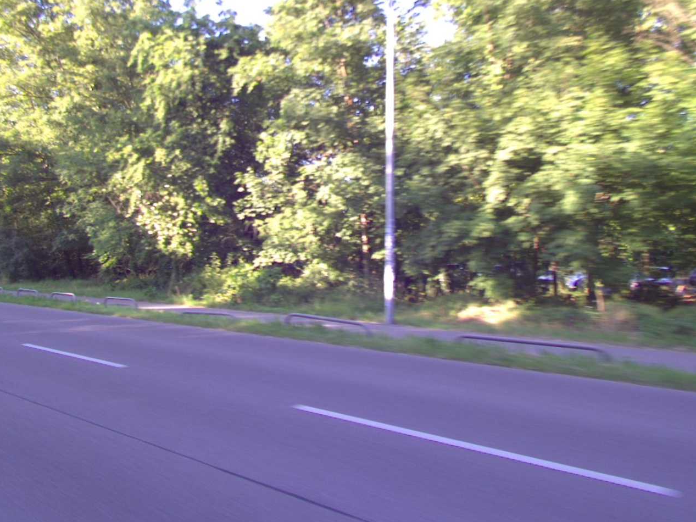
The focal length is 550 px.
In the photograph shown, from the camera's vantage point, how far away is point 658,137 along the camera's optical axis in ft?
35.0

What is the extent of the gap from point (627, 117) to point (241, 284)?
1158 centimetres

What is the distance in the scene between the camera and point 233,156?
2444 centimetres

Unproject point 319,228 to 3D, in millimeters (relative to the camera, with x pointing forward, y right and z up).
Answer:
(18402, -985, 1055)

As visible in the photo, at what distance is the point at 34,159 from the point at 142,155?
44.1 ft

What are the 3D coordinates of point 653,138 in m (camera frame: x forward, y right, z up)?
(11.20, 5.91, 2.32)

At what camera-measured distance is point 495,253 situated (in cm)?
1294

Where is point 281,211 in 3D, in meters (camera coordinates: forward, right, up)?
(19.72, -2.43, 1.73)

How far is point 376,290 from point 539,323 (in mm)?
5004

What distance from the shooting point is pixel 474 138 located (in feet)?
40.5

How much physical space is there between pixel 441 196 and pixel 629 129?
398 cm

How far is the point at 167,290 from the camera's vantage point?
64.7 ft

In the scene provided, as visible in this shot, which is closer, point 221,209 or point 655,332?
point 655,332

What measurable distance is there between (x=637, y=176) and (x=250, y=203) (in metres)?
13.9

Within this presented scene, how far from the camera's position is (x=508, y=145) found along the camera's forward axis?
1247 centimetres

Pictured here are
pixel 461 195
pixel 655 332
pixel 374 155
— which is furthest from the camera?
pixel 374 155

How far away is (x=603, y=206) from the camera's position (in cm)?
1133

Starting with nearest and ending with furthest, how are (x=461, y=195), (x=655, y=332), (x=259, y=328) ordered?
1. (x=259, y=328)
2. (x=655, y=332)
3. (x=461, y=195)

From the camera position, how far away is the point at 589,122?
11801mm

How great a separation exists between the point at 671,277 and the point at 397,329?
22.5 feet

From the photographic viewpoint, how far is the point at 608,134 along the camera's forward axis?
10.9 m

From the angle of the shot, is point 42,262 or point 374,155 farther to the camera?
point 42,262

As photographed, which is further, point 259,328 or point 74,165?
point 74,165
